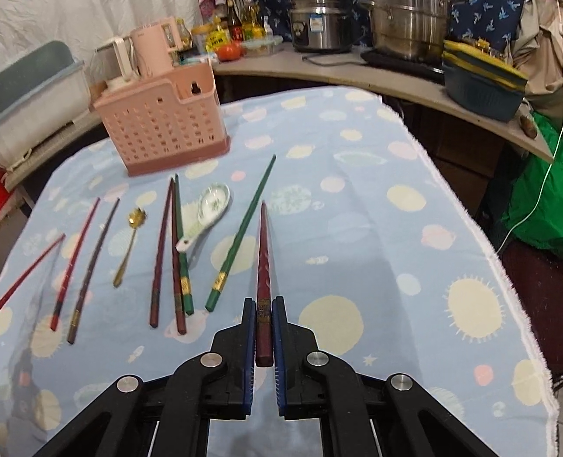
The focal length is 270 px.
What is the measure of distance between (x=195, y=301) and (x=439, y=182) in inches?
13.13

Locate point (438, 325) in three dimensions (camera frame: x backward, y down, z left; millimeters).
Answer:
(-185, 77, -131)

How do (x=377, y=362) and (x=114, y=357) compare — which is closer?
(x=377, y=362)

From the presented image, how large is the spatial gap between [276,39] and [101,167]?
886 millimetres

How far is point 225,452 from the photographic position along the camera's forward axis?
0.138m

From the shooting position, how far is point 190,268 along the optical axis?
265mm

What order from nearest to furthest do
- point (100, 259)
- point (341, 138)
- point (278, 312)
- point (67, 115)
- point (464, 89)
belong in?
point (278, 312)
point (100, 259)
point (341, 138)
point (464, 89)
point (67, 115)

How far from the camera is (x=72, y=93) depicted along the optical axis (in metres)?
0.557

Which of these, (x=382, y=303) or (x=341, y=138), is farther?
(x=341, y=138)

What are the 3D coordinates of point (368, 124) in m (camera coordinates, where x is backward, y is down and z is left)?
(-0.416, -0.174, -0.146)

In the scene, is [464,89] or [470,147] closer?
[464,89]

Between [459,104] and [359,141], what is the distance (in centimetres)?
37.1

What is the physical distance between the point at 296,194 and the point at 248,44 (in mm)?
913

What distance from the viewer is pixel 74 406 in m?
0.156

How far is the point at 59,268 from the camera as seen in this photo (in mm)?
283

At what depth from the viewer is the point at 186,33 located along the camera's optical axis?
38.45 inches

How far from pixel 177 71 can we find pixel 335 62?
0.628m

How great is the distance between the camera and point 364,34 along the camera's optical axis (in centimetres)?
99.3

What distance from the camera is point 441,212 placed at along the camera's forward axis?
0.274 m

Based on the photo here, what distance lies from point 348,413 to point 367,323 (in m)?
0.164

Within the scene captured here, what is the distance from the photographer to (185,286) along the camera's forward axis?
24.4 centimetres

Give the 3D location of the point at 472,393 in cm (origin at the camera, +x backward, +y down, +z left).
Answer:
(-13.8, 12.3, -15.0)

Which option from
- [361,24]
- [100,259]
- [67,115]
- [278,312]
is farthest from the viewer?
[361,24]
